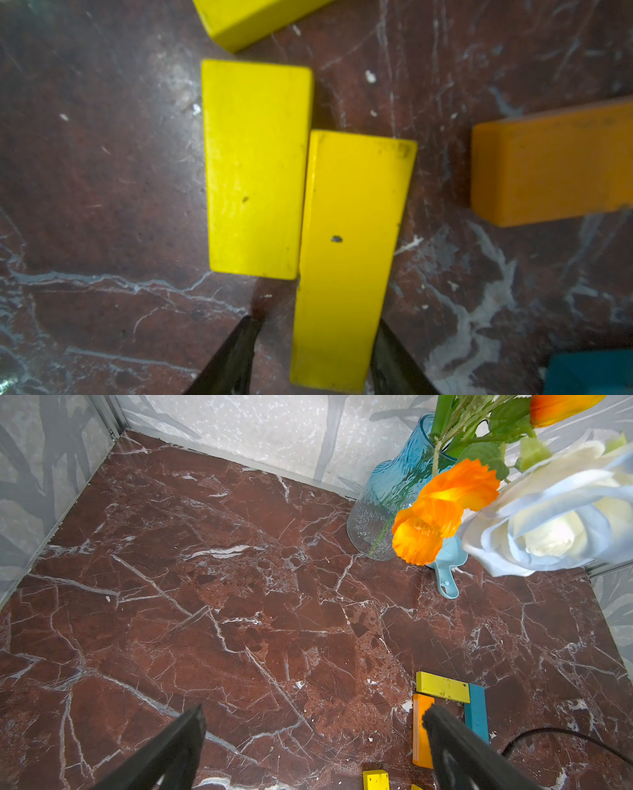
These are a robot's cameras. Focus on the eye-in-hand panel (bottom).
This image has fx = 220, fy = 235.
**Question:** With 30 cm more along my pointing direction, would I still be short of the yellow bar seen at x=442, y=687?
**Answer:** no

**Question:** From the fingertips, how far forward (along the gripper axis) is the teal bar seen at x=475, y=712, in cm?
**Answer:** 17.1

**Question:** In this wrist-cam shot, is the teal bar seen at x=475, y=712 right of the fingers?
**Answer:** yes

